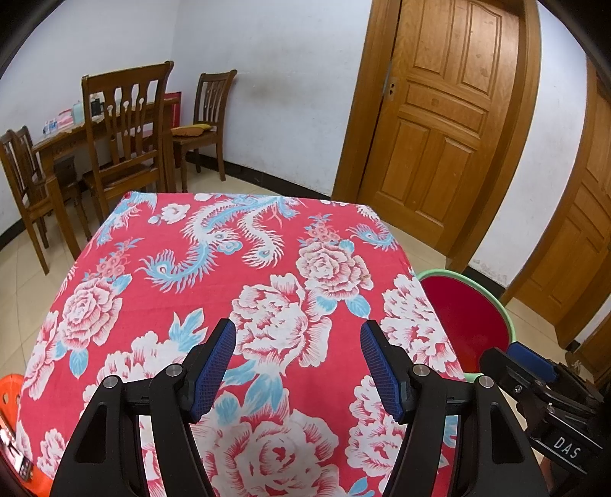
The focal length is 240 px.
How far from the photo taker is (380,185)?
5.022 feet

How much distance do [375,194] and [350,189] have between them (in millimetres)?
233

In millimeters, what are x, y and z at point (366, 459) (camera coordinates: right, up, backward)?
(60, -180, -152)

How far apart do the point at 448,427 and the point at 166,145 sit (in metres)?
1.52

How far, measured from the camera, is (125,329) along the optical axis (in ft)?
0.69

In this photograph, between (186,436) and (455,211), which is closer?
(186,436)

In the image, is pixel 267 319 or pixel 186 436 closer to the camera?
pixel 186 436

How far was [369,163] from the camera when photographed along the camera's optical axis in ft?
4.90

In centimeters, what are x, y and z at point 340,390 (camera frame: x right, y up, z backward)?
(4.0, -12.8, -20.7)

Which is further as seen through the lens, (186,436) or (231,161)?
(231,161)

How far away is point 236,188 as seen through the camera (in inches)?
67.85

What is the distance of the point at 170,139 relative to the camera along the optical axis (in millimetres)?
1056

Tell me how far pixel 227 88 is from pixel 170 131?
63.1cm

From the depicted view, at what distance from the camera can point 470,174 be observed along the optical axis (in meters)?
1.10

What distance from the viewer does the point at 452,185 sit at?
121.1 centimetres

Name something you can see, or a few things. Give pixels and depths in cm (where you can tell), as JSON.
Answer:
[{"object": "orange plastic stool", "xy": [10, 386]}, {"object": "bin", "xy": [508, 325]}, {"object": "dining table", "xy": [57, 142]}, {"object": "red floral tablecloth", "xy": [214, 268], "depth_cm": 30.9}]

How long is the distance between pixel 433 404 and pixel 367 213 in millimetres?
485

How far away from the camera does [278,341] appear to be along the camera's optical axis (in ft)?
0.79
